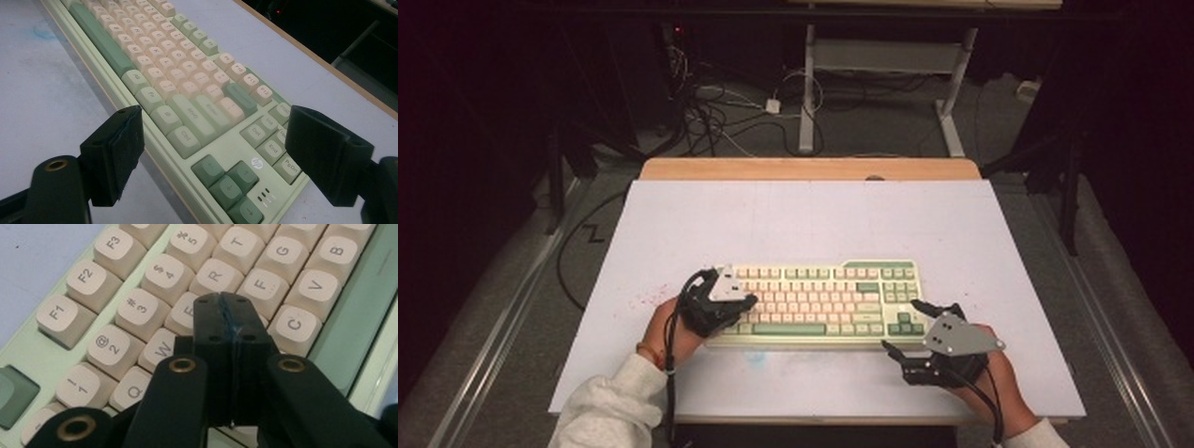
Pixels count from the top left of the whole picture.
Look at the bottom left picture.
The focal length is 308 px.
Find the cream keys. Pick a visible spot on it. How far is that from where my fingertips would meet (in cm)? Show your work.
Where the fingertips would meet: pixel (217, 326), depth ≈ 10.8 cm
Cream keys: pixel (261, 282), depth ≈ 12.3 cm
Ahead = object depth − fingertip depth = 12.3 − 10.8 = 1.5 cm
Right of the fingertips ≈ 1.9 cm
Down from the fingertips ≈ -1.8 cm
Distance = √(ahead² + right² + down²) = √(1.5² + 1.9² + (-1.8)²) = 3.0 cm
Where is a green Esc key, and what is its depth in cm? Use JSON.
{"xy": [2, 395], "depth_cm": 11.3}
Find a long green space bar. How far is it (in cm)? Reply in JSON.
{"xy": [380, 261], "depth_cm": 12.1}
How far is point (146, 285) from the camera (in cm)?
12.8
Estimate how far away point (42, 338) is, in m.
0.130
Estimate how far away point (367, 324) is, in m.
0.113
